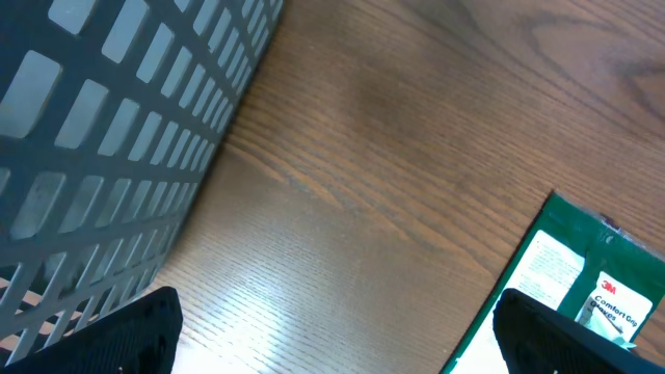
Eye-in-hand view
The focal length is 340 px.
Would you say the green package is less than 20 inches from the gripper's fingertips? Yes
